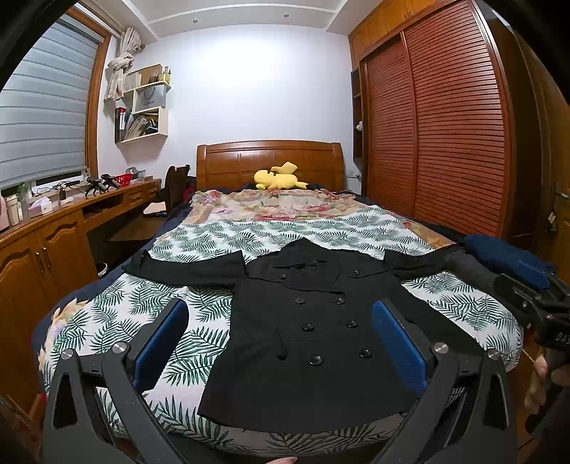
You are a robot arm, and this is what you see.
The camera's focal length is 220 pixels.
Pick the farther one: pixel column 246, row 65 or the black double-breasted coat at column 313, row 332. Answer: pixel column 246, row 65
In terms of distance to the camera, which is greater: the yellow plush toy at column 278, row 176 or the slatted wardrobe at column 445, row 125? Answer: yellow plush toy
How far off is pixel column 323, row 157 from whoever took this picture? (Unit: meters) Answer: 2.05
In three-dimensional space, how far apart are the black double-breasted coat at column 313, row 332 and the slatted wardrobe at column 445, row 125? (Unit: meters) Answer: 1.20
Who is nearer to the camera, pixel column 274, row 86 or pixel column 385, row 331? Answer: pixel column 385, row 331
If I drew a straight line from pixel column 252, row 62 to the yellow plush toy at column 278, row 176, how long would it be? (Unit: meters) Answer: 1.31
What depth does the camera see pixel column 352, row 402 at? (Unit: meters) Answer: 0.23
